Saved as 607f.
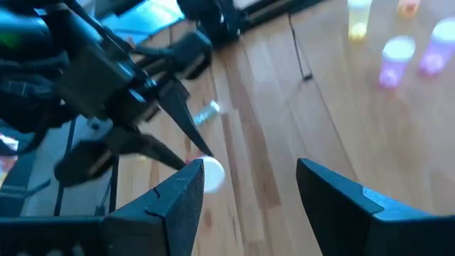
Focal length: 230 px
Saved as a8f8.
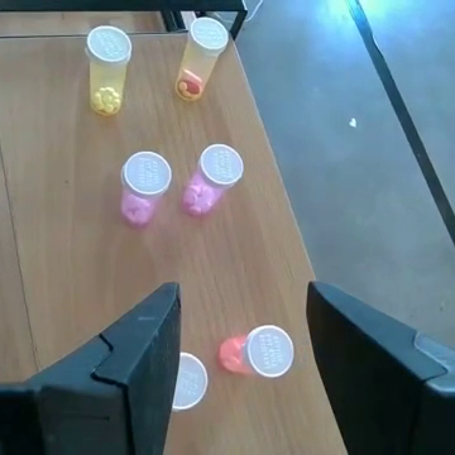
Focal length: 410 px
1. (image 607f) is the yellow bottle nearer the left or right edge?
Right
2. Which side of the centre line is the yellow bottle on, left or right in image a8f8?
Left
